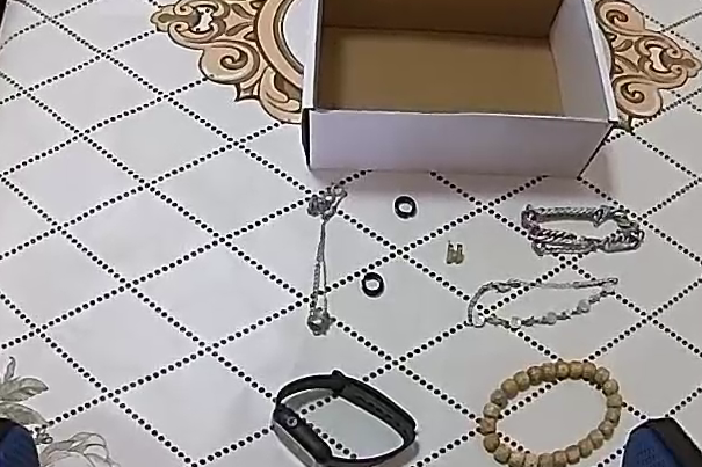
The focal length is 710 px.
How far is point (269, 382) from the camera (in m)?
0.394
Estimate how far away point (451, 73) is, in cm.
48.1
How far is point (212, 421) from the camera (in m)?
0.384
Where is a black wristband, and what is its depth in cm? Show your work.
Position in the image: (368, 399)
Edges: (298, 379), (383, 463)
Span in the image = sqrt((383 - 298)^2 + (463 - 379)^2) = 120 px
True span ≈ 6.7 cm
Depth = focal length * true span / span in the image = 710 * 6.7 / 120 = 39.6 cm
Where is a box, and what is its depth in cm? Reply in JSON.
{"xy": [433, 64], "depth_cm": 48.5}
